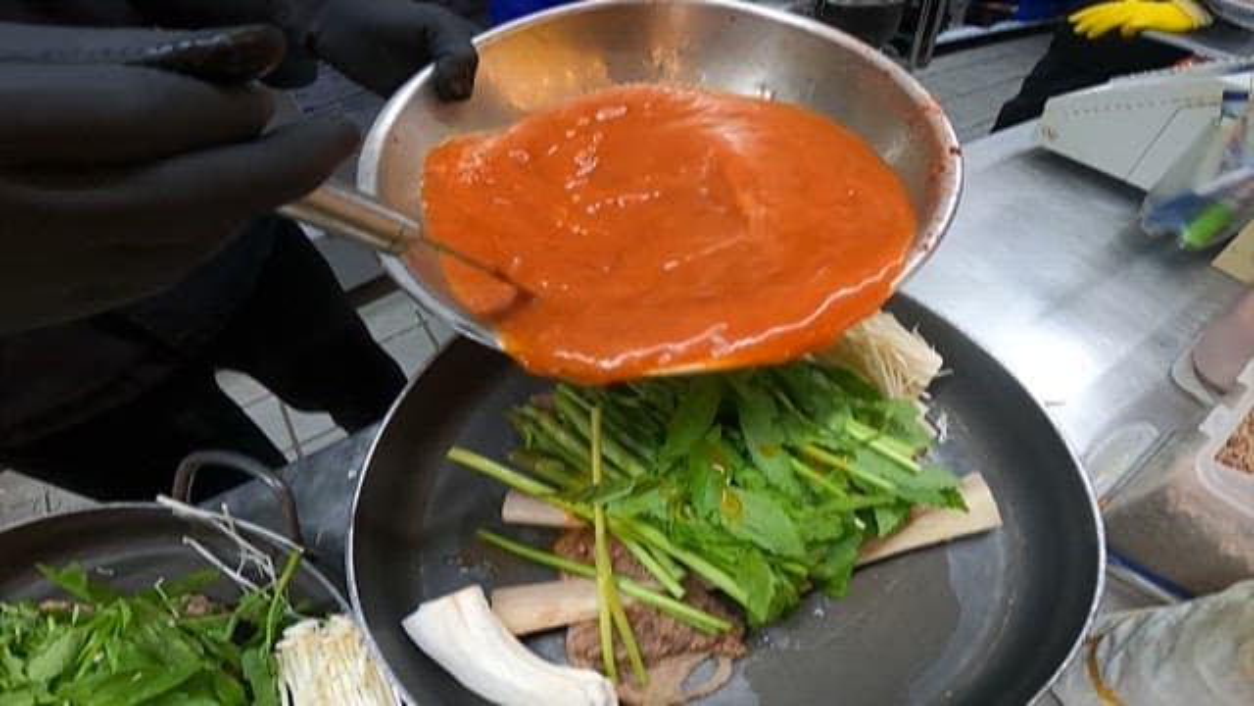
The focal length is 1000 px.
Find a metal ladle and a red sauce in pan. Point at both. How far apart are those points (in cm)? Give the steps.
Metal ladle: pixel (379, 226), depth ≈ 33.5 cm
Red sauce in pan: pixel (667, 230), depth ≈ 43.0 cm
Offset across the image ≈ 10.1 cm
Depth offset = 43.0 − 33.5 = 9.5 cm
Distance = √(offset across the image² + depth offset²) = √(10.1² + 9.5²) = 13.9 cm
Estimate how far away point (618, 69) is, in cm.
51.8
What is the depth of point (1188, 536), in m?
0.409
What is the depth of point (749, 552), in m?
0.401
